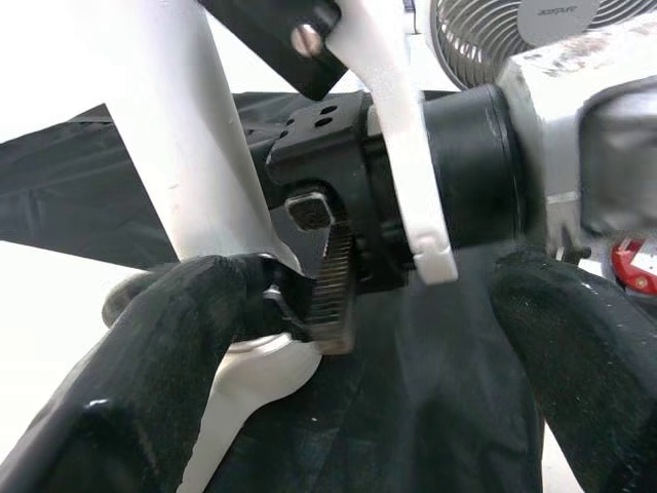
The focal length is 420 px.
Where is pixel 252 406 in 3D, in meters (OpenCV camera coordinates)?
(-0.032, 0.065, 0.171)

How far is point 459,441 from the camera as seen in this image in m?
0.161

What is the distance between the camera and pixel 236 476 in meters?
0.164

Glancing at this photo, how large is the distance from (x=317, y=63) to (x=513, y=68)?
0.155 feet

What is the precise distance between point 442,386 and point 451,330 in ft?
0.104

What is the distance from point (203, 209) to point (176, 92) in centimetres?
3.6

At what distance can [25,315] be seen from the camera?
0.234m

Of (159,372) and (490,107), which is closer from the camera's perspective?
(159,372)

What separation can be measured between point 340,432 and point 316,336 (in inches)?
3.32

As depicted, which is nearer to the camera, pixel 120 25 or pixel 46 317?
pixel 120 25

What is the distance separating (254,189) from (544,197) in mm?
90

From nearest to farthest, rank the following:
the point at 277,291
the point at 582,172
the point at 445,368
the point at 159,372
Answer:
the point at 159,372, the point at 582,172, the point at 277,291, the point at 445,368

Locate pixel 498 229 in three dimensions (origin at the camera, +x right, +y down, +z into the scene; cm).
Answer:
(4.6, -0.5, 11.4)

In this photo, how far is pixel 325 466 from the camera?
0.529 feet

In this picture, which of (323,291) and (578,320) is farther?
(323,291)

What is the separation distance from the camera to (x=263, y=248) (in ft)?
0.505

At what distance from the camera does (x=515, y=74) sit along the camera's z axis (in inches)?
3.88

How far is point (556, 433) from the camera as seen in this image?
0.077 metres

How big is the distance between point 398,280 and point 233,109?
0.254ft

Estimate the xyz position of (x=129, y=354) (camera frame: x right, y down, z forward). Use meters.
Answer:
(-0.029, 0.016, 0.060)

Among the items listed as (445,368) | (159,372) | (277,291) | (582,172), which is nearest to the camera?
(159,372)

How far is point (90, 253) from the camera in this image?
289 mm

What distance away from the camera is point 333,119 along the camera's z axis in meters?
0.123
